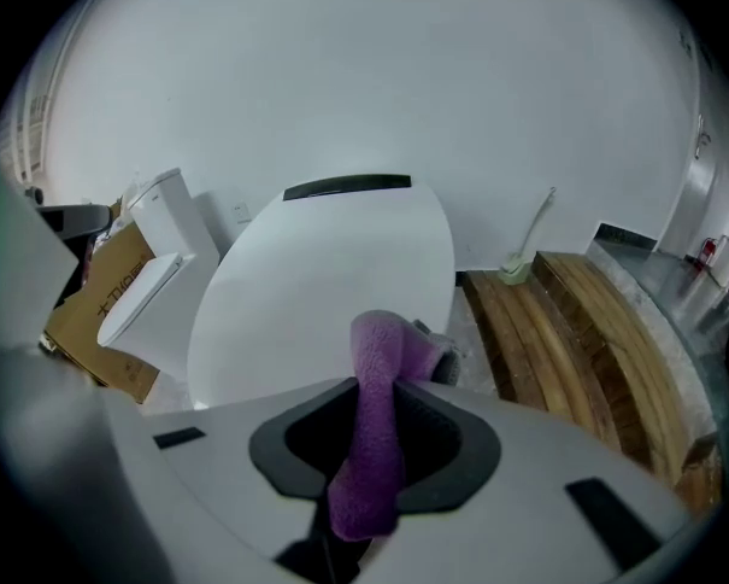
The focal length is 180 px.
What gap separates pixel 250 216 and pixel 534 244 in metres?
1.211

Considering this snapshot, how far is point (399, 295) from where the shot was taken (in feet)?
0.616

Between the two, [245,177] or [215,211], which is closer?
[245,177]

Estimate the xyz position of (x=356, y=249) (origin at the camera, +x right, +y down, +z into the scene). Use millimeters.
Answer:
(-12, -58, 245)

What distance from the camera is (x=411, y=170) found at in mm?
503

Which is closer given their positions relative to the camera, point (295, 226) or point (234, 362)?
point (234, 362)

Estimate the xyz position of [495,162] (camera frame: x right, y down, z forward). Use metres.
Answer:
(0.418, -0.419, 0.429)

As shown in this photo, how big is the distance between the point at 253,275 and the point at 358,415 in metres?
0.240

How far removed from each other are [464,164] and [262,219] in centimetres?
59.9

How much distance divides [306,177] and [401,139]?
334 millimetres

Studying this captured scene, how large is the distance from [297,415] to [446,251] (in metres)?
0.222

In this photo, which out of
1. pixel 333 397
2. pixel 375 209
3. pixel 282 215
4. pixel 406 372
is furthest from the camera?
pixel 282 215

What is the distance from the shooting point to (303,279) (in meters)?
0.227

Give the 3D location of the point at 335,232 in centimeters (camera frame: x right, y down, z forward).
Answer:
(-4.6, -9.3, 27.7)

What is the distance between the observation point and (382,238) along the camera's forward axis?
25.1 cm

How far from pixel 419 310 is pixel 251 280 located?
230 millimetres

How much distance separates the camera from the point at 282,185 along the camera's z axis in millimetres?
573

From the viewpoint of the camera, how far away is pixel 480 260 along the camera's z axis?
69.0 centimetres

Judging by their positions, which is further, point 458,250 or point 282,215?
point 458,250

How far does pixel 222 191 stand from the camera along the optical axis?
0.591m

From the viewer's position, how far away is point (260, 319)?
20.0 cm

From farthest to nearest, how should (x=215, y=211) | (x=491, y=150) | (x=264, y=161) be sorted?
(x=215, y=211) → (x=264, y=161) → (x=491, y=150)

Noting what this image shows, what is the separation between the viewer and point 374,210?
0.984 feet
